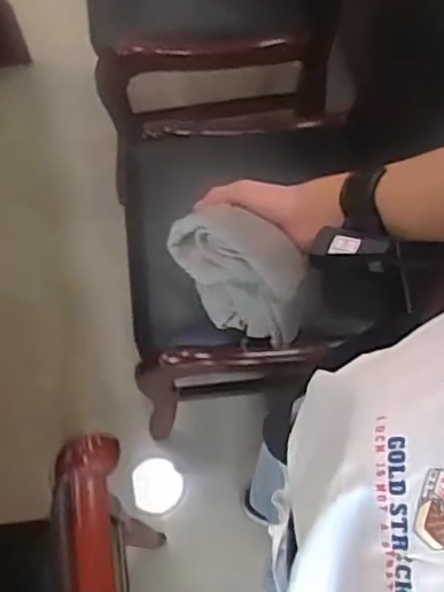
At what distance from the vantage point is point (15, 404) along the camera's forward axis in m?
1.501

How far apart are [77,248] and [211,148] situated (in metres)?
0.559

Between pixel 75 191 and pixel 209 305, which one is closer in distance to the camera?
pixel 209 305

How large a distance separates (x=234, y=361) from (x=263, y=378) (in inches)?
5.21

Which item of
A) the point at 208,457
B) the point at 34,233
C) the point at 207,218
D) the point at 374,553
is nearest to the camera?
the point at 374,553

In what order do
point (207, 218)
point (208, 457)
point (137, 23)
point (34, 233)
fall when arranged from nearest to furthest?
1. point (207, 218)
2. point (137, 23)
3. point (208, 457)
4. point (34, 233)

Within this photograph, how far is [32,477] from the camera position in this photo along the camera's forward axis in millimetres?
1457

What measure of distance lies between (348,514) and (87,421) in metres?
1.315

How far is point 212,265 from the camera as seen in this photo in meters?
0.645

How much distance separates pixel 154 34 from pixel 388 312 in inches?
26.31

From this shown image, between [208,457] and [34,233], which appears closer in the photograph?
[208,457]

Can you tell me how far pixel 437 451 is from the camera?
276 millimetres

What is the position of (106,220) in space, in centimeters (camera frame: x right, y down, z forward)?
(-28.0, -17.7, 170.8)

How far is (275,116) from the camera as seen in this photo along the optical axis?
1463mm

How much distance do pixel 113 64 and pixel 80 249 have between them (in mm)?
493

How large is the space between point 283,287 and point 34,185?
1127 mm

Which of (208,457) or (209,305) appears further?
(208,457)

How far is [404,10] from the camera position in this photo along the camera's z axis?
1.466 metres

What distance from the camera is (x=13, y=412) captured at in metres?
1.492

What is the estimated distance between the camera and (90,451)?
1.894ft

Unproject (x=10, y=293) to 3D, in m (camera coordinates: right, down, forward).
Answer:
(-0.475, -0.005, 1.569)

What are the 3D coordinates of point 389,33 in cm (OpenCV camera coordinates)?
(33.9, -52.7, 150.9)

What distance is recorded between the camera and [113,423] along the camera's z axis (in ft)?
5.221
